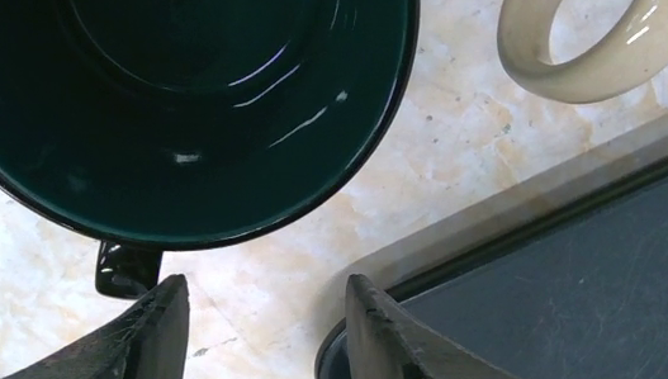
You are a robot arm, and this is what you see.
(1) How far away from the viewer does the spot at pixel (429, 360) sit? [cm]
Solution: 8.8 cm
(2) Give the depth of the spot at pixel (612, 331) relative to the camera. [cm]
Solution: 29.1 cm
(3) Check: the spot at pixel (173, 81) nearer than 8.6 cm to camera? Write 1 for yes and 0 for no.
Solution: 0
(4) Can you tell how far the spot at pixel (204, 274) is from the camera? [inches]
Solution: 9.0 in
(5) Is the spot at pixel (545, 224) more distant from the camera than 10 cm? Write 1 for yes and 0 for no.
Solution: 1
